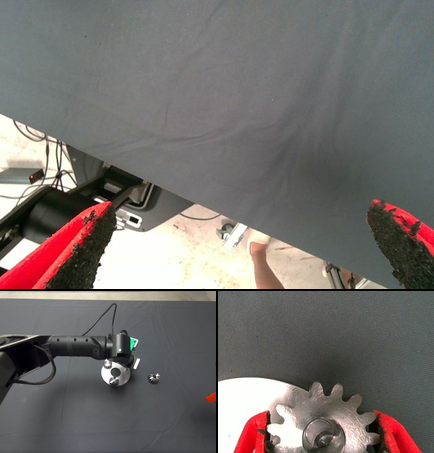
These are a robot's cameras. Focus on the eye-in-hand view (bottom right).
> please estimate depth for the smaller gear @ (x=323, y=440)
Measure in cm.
8.4 cm
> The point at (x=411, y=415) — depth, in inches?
6.2 in
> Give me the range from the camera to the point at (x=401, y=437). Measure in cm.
8.4 cm
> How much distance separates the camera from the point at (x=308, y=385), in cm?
14.4 cm
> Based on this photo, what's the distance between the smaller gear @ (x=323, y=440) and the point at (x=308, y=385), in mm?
63 mm
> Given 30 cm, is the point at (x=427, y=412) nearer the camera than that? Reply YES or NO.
YES
